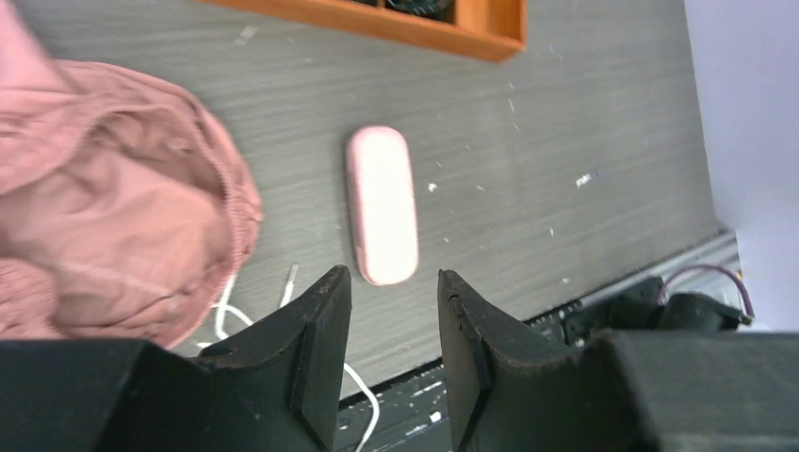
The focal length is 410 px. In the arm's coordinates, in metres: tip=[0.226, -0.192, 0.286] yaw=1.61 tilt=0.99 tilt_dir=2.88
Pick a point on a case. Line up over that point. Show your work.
Case: pixel (382, 206)
Spot straight below the gripper: (281, 259)
Gap right in the image ≈ 0.089 m
Gap up in the image ≈ 0.052 m
Image right, in the arm's axes = (cos(yaw), sin(yaw)) = (cos(1.61), sin(1.61)) = (-0.039, 0.999)
Image up, in the arm's axes = (-sin(yaw), cos(yaw)) = (-0.999, -0.039)
Move = gap right × image right + gap up × image up = 0.089 × (-0.039, 0.999) + 0.052 × (-0.999, -0.039) = (-0.055, 0.087) m
Target = tip + move = (0.226, -0.192) + (-0.055, 0.087) = (0.171, -0.105) m
Distance to move = √((-0.055)² + 0.087²) = 0.103 m
Already lined up (within 0.02 m)? 0.103 ≥ 0.02, so no
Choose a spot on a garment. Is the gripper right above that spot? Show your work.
Garment: pixel (113, 226)
Spot straight below the gripper: (281, 259)
Gap right in the image ≈ -0.137 m
Gap up in the image ≈ 0.028 m
Image right, in the arm's axes = (cos(yaw), sin(yaw)) = (cos(1.61), sin(1.61)) = (-0.039, 0.999)
Image up, in the arm's axes = (-sin(yaw), cos(yaw)) = (-0.999, -0.039)
Move = gap right × image right + gap up × image up = -0.137 × (-0.039, 0.999) + 0.028 × (-0.999, -0.039) = (-0.023, -0.138) m
Target = tip + move = (0.226, -0.192) + (-0.023, -0.138) = (0.203, -0.330) m
Distance to move = √((-0.023)² + (-0.138)²) = 0.140 m
Lined up (within 0.02 m)? 0.140 ≥ 0.02, so no
